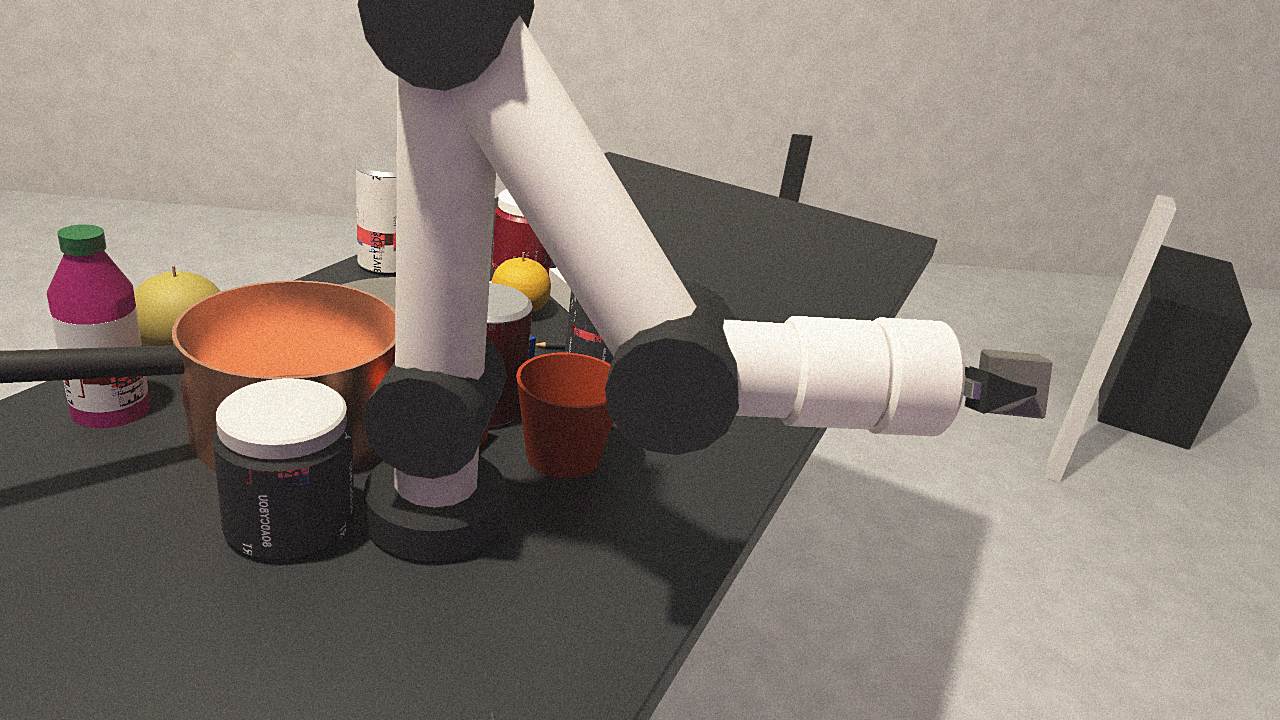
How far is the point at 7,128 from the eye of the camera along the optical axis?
324.0 centimetres

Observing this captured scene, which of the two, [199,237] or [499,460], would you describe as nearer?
[499,460]

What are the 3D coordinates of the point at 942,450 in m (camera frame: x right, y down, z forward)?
(0.859, 0.257, 2.585)

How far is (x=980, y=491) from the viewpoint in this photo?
7.957ft

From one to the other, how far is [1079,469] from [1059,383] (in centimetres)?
55.4

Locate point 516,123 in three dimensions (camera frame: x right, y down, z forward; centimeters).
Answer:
(-6.8, -12.9, 49.9)

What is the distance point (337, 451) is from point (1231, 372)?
3.611 m

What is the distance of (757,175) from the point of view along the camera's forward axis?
3.666 meters

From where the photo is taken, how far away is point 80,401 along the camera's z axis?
28.24 inches

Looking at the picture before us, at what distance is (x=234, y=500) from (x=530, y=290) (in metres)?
0.433

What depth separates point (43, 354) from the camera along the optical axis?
24.12 inches

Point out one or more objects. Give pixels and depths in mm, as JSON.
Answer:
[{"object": "can", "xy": [376, 214], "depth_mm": 1011}, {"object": "pot", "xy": [247, 345], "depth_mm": 793}]

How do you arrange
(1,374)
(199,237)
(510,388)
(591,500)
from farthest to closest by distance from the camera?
(199,237), (510,388), (591,500), (1,374)

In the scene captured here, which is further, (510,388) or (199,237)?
(199,237)

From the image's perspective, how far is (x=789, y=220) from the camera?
1.415 meters

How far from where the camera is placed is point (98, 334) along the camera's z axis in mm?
693

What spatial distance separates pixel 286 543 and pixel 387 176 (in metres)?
0.499

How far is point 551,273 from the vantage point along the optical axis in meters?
1.045
